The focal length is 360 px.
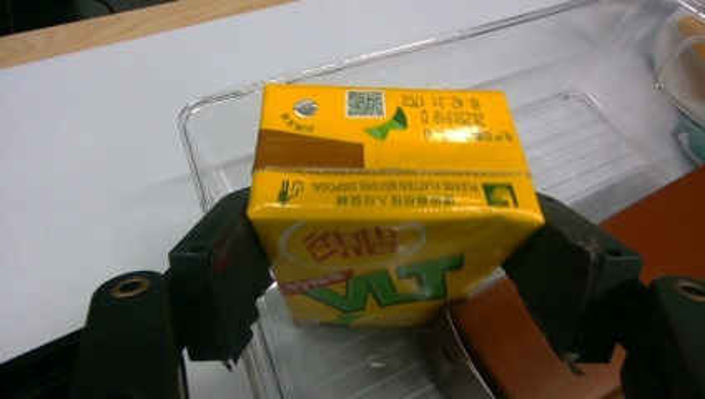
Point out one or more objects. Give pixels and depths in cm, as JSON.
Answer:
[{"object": "yellow drink carton", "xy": [389, 208], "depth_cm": 6.9}]

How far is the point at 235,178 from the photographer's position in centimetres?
21.5

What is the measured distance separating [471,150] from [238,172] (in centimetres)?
16.9

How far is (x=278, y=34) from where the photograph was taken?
0.289 m

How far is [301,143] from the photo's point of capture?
75 millimetres

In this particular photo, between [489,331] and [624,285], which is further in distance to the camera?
[489,331]

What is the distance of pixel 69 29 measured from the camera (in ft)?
1.035

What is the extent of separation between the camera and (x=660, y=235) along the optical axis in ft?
0.439

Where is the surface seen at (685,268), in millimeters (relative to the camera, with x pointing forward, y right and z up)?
(127, 118, -24)

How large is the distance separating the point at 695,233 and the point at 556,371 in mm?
82

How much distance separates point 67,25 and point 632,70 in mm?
473

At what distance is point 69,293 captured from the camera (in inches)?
6.96

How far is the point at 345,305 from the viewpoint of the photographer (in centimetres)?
11.4

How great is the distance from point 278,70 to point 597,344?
0.834 ft

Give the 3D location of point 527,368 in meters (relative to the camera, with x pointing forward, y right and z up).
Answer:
(0.109, 0.053, -0.051)

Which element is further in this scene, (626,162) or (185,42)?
(185,42)

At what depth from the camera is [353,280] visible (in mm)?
94

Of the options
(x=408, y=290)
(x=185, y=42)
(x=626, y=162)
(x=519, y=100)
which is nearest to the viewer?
(x=408, y=290)
